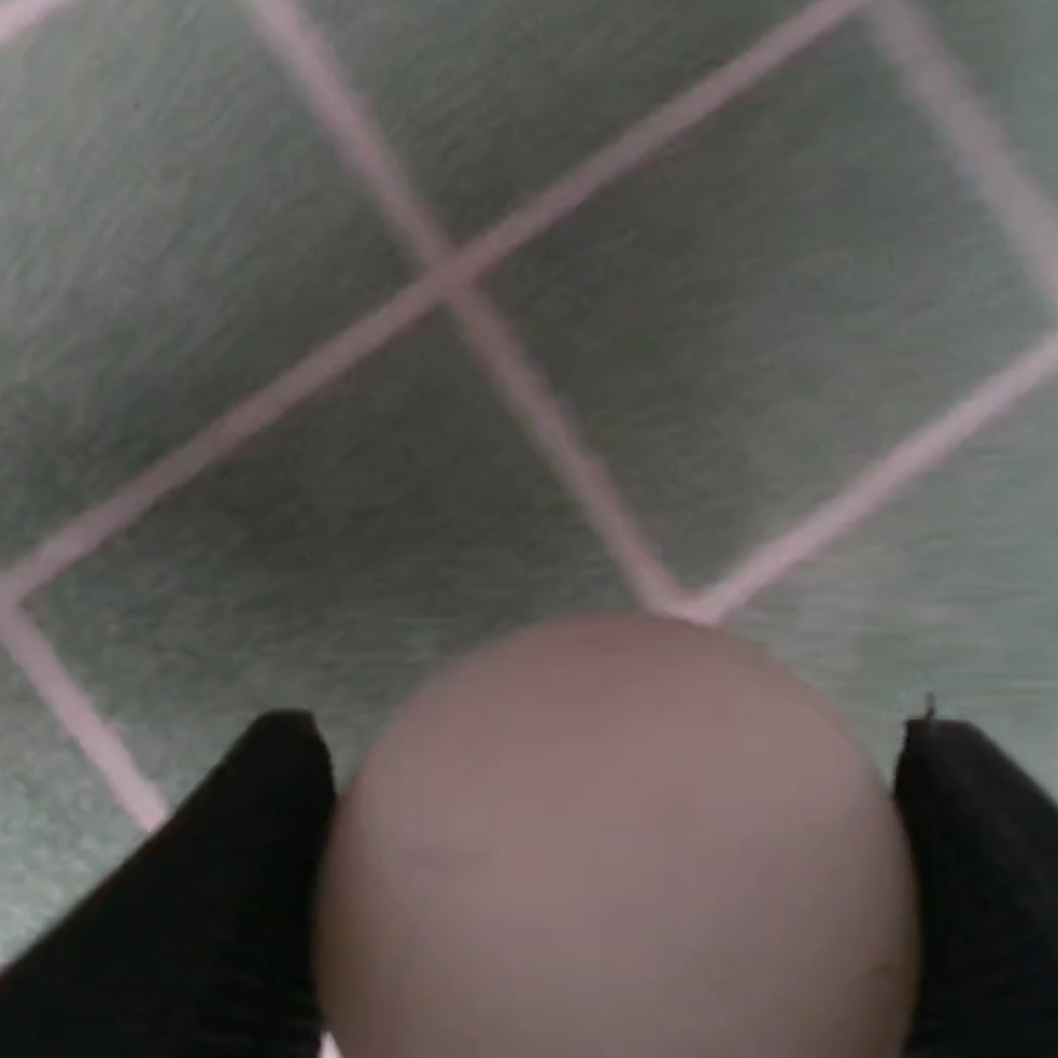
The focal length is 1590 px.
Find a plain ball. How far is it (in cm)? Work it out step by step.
Location: (621, 879)
Edge pixels: (330, 837), (903, 837)
Size in the image = 903 - 330 = 573 px
True size ≈ 3.6 cm
Depth = focal length * true size / size in the image = 1590 * 3.6 / 573 = 10.0 cm
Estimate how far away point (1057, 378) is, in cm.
14.8
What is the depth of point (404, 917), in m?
0.093
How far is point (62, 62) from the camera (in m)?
0.134
